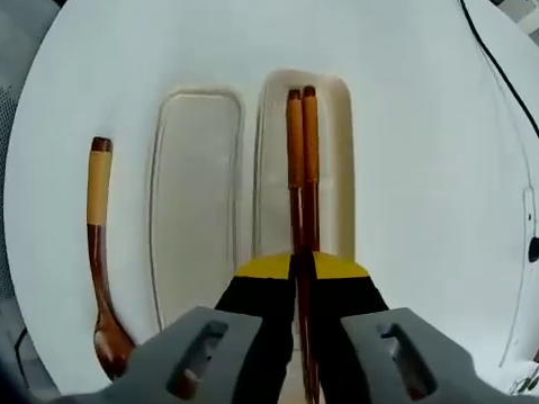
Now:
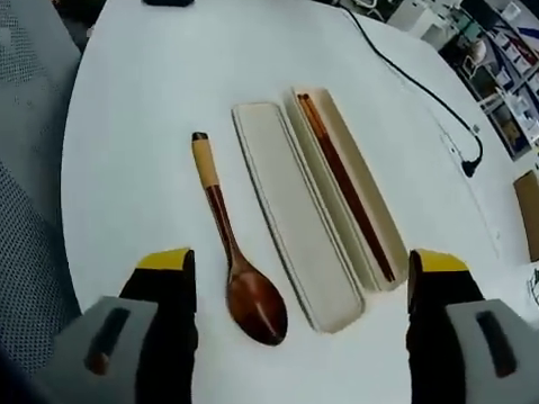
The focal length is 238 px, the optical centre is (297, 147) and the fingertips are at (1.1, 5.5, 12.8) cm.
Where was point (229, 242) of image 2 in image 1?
[100, 299]
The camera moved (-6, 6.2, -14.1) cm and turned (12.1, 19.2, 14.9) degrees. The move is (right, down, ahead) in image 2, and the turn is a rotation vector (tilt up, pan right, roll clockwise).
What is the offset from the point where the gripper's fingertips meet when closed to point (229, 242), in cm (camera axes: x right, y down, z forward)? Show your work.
Same point in image 1: (100, 299)
Lens distortion: too large to triangulate
Depth by eye ≈ 16.6 cm
Right of the camera ≈ -5.1 cm
Down from the camera ≈ 7.2 cm
Offset = (right, down, depth) - fingertips = (-5.1, 7.2, 16.6) - (1.1, 5.5, 12.8) = (-6.2, 1.7, 3.8) cm
Would closing now pinch that exact spot? no
